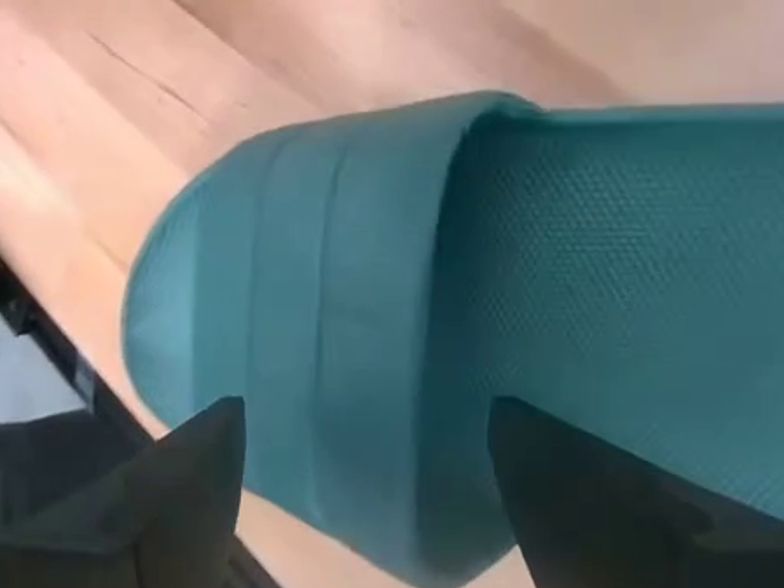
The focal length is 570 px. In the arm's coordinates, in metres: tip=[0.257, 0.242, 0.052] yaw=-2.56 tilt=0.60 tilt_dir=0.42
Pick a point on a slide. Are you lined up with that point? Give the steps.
Slide: at (468, 299)
Spot straight below the gripper: (376, 409)
Gap right in the picture ≈ 0.010 m
Gap up in the picture ≈ 0.019 m
Picture right, in the arm's axes = (cos(yaw), sin(yaw)) = (cos(-2.56), sin(-2.56)) = (-0.836, -0.549)
Picture up, in the arm's axes = (-sin(yaw), cos(yaw)) = (0.549, -0.836)
Move = gap right * picture right + gap up * picture up = 0.010 * (-0.836, -0.549) + 0.019 * (0.549, -0.836) = (0.002, -0.021) m
Target = tip + move = (0.257, 0.242) + (0.002, -0.021) = (0.259, 0.221) m
Distance to move = sqrt(0.002^2 + (-0.021)^2) = 0.021 m
Lined up (within 0.02 m)? 0.021 >= 0.02, so no
